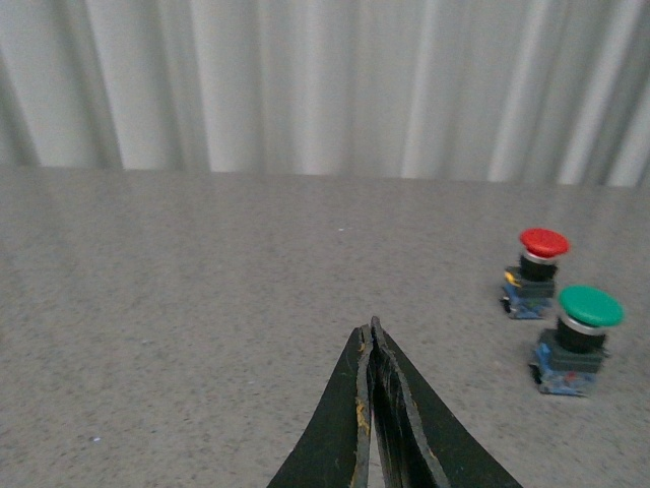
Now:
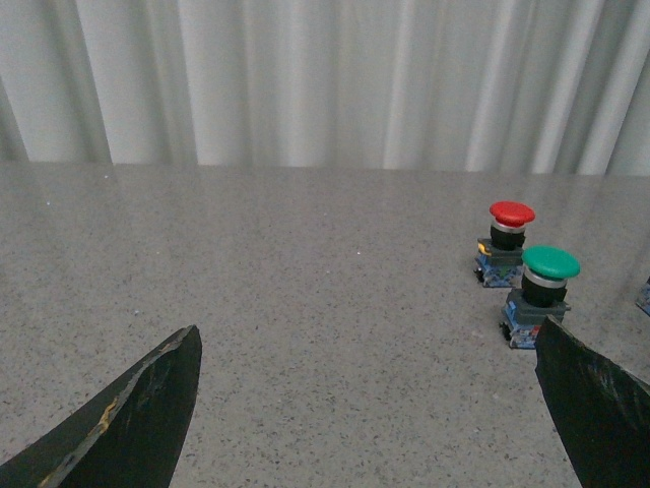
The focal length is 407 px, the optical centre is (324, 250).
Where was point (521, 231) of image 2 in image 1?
[553, 262]
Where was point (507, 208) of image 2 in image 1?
[539, 238]
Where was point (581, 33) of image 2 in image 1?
[618, 36]
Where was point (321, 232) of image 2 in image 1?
[337, 250]
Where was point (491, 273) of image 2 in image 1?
[518, 305]
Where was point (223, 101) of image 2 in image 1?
[237, 106]
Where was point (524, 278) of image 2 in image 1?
[560, 321]
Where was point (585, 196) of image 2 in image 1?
[616, 211]
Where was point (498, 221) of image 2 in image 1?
[529, 251]
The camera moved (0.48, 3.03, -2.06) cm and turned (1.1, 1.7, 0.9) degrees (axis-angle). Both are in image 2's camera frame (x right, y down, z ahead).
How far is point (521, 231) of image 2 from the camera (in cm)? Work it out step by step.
Same point in image 1: (553, 262)
Lens distortion: small
Corrected for the turn = (553, 262) rotated by (-1.1, -1.7, -0.9) degrees = (538, 266)
Parallax in y = 266 - 231 = 35 px
Pixels from centre = 266 - 250 = 16 px
Depth = (focal length × move down - pixels from centre × move ahead) / parallax = (407 × 3.03 - 16 × (-2.06)) / 35 = (1233.21 - (-32.96)) / 35 = 1266.17 / 35 = 36.2 cm
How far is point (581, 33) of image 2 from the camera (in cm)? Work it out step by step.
Same point in image 1: (618, 36)
Lens distortion: small
Corrected for the turn = (618, 36) rotated by (-1.1, -1.7, -0.9) degrees = (594, 46)
Parallax in x = 594 - 581 = 13 px
Pixels from centre = 594 - 324 = 270 px
Depth = (focal length × move right - pixels from centre × move ahead) / parallax = (407 × 0.48 - 270 × (-2.06)) / 13 = (195.36 - (-556.2)) / 13 = 751.56 / 13 = 57.8 cm
